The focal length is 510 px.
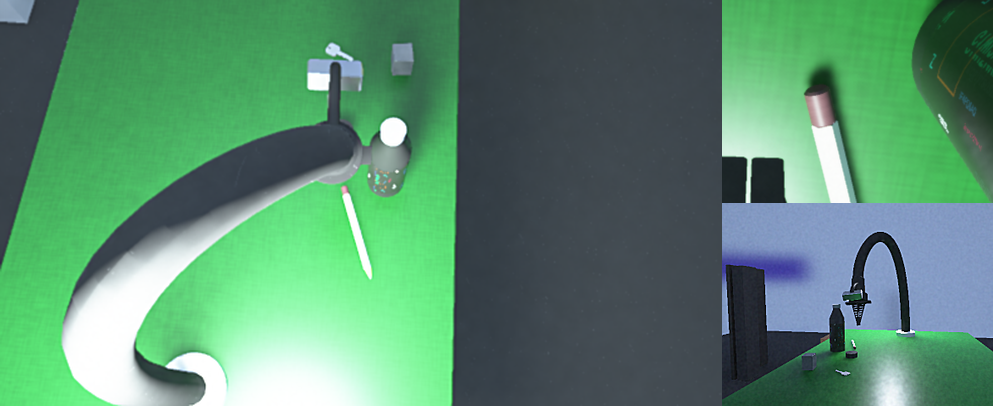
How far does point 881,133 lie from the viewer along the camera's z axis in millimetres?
208

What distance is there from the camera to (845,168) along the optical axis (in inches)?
8.04

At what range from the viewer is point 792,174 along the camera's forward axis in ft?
0.690

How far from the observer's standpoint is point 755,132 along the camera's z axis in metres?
0.202

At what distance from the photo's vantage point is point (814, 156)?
0.208 metres

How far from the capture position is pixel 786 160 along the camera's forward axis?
20.8cm
